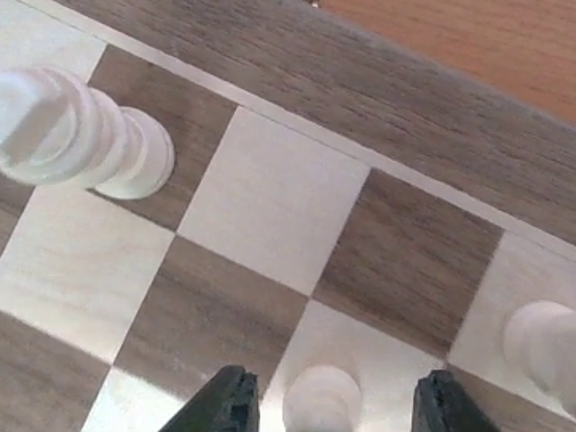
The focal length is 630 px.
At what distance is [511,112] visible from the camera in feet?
0.42

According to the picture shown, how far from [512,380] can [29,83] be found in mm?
104

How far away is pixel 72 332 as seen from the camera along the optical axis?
132 millimetres

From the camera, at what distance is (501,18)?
151mm

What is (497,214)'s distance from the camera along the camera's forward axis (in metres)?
0.13

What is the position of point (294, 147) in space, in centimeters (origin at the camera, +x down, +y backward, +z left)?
(-1.4, -13.0, -0.2)

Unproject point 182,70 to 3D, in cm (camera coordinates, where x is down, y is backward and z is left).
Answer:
(-3.0, -13.1, 2.2)

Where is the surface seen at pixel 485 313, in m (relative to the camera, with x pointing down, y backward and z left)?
(0.020, -0.127, -0.041)

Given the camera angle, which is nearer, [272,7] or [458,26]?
[272,7]

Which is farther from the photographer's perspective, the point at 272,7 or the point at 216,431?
the point at 272,7

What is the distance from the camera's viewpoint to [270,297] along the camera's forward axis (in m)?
0.13

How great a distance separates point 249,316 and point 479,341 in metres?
0.05

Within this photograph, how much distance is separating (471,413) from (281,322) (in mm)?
60

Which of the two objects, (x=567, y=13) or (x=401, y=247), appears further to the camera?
(x=567, y=13)

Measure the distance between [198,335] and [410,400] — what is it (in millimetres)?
45

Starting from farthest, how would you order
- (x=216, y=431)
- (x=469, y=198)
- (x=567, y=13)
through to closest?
(x=567, y=13) > (x=469, y=198) > (x=216, y=431)

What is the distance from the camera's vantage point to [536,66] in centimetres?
15.0

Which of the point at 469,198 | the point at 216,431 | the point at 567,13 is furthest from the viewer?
the point at 567,13

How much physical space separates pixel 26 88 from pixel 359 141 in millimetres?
69

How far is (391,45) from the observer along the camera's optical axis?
0.13 meters

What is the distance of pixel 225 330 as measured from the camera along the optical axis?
13.0 cm

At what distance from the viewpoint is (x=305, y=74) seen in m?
0.13

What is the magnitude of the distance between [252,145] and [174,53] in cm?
2.6
